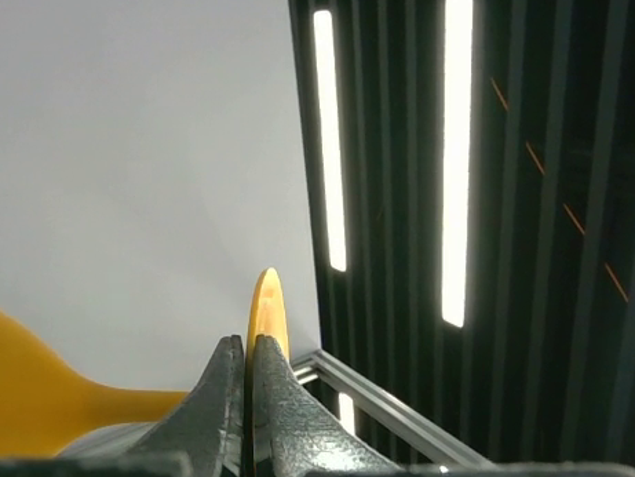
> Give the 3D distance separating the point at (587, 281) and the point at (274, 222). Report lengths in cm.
125.9 centimetres.
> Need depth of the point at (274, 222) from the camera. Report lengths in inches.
35.3 inches.
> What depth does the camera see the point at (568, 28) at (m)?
1.678 metres.
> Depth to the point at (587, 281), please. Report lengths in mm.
1814 millimetres.
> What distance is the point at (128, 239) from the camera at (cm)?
76.9 centimetres.
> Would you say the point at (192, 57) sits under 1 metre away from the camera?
Yes.
